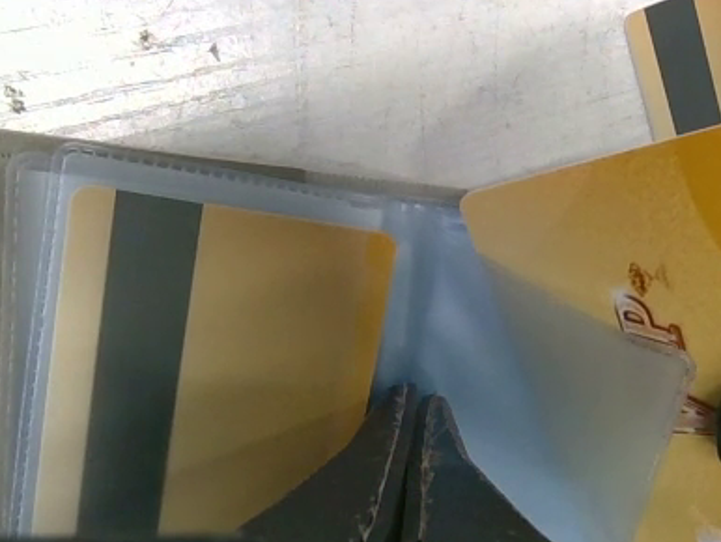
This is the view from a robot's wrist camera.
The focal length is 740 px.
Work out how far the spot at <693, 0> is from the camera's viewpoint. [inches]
6.2
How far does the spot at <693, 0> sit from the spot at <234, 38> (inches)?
3.9
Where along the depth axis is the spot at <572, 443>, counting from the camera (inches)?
5.5
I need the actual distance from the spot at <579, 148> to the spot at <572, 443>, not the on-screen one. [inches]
2.5
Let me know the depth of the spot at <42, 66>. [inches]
5.2
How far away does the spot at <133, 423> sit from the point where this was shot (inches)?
4.7
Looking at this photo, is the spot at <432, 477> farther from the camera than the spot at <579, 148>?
no
